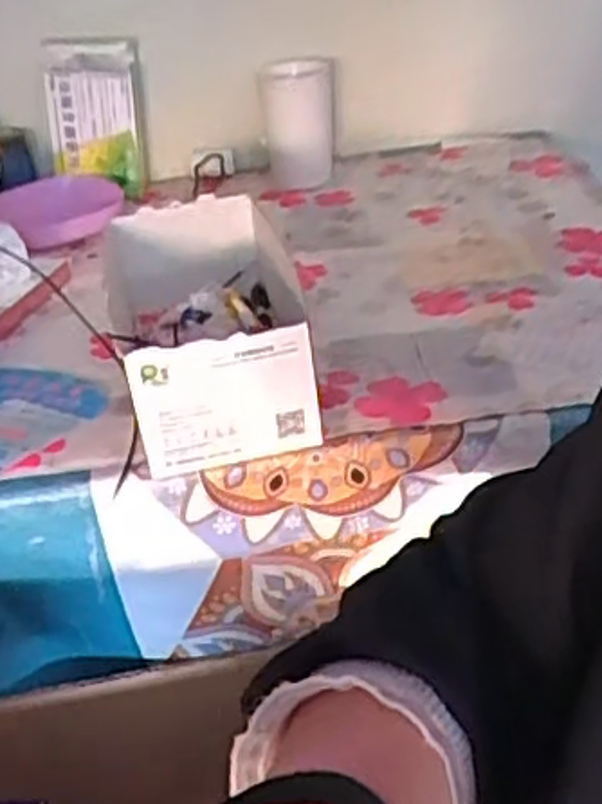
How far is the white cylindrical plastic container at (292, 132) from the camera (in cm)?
111.1
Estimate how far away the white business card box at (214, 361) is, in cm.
77.7
